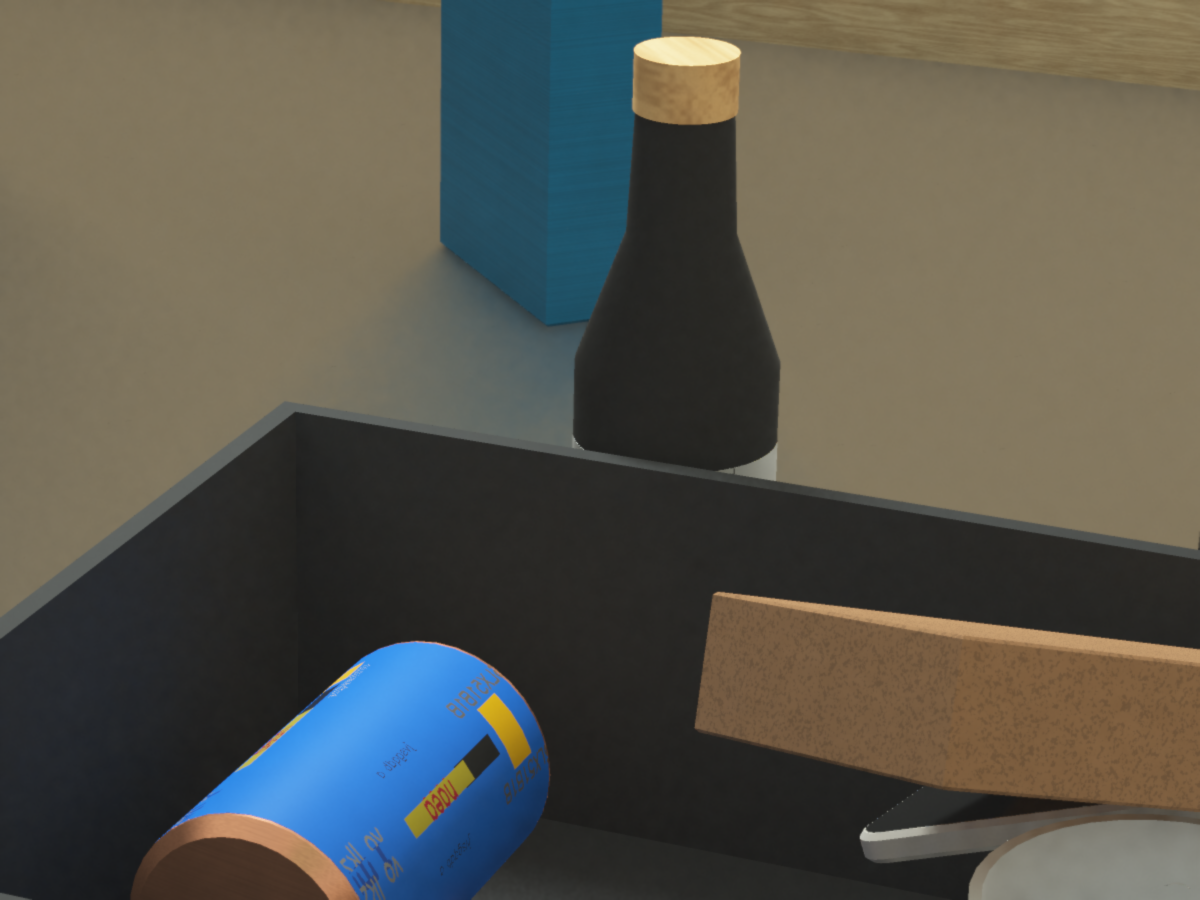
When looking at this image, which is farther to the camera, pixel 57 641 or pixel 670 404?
pixel 670 404

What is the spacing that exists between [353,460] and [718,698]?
0.731ft

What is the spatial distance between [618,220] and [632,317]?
8.162 ft

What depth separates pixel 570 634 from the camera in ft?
3.471

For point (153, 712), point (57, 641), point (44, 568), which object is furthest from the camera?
point (44, 568)

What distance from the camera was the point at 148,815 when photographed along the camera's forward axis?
3.325ft

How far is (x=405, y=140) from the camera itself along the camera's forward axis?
13.411 ft

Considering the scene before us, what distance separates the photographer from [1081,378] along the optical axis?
135.01 inches

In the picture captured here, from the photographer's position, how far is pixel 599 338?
1045 mm

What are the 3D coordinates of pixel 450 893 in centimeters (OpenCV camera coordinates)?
(-3.8, 11.1, 91.6)

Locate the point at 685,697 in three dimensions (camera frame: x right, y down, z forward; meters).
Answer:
(0.025, 0.071, 1.051)

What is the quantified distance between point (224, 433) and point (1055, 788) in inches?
97.55

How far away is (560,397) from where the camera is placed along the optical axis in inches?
132.04

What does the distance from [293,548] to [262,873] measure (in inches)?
8.64

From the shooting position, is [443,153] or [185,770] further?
[443,153]

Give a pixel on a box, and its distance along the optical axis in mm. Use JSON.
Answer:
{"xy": [956, 702], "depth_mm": 799}

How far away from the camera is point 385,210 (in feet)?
12.642

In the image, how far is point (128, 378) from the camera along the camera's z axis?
132.89 inches
